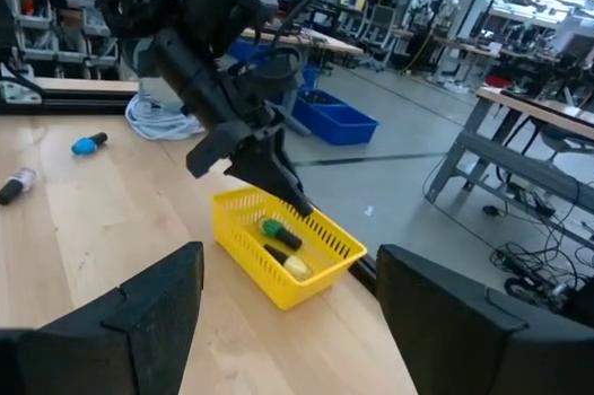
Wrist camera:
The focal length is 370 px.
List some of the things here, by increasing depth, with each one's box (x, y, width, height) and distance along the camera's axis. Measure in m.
yellow and black marker: [264, 244, 48, 38], 0.405 m
yellow plastic basket: [213, 187, 154, 123], 0.427 m
green and black marker: [261, 218, 42, 33], 0.459 m
blue and black marker: [71, 132, 36, 23], 0.531 m
wooden workbench: [242, 28, 122, 26], 2.906 m
blue plastic bin: [292, 90, 86, 56], 3.054 m
wooden workbench: [391, 26, 107, 33], 5.549 m
office chair: [358, 6, 37, 66], 5.563 m

